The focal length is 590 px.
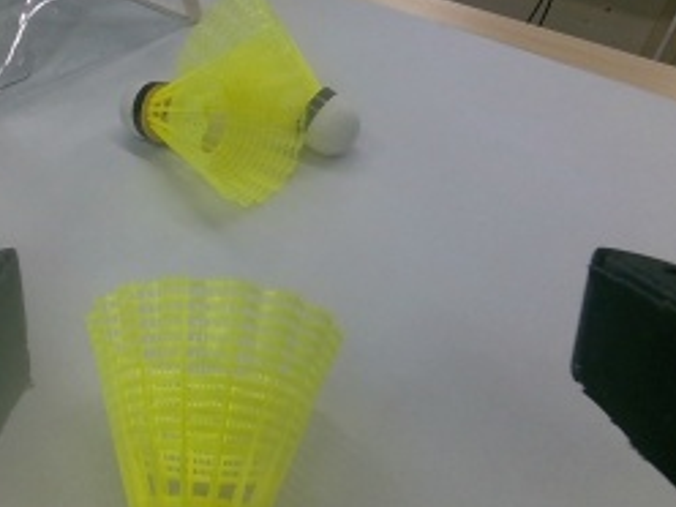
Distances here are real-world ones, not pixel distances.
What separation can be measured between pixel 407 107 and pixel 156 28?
0.164 meters

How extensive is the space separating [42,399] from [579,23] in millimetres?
1576

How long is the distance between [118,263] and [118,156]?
0.068m

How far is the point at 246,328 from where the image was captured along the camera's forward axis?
13.1 cm

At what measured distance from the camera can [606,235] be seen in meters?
0.256

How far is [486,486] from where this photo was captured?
0.169 metres

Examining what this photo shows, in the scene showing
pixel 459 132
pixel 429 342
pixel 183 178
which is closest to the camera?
pixel 429 342

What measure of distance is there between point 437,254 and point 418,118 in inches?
3.94

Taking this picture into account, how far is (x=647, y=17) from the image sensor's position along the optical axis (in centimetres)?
140.0

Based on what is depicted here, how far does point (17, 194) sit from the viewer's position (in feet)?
0.742

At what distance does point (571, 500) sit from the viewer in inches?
6.70

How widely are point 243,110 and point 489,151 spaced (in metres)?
0.118

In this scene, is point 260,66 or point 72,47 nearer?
point 260,66

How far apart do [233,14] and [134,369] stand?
175 millimetres

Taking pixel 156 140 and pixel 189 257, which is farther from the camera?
pixel 156 140

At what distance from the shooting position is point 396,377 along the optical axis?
0.191m

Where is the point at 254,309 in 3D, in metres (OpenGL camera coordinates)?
(-0.019, -0.012, -0.132)

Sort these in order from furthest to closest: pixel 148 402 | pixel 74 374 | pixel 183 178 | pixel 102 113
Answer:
pixel 102 113 → pixel 183 178 → pixel 74 374 → pixel 148 402

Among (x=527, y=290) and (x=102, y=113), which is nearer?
(x=527, y=290)

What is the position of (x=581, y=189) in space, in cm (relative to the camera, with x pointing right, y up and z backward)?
(10.5, 2.8, -27.7)

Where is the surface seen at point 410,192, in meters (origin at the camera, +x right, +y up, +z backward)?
(0.030, 0.027, -0.261)

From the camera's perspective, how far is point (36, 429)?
0.515 ft

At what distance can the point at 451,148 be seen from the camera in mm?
289
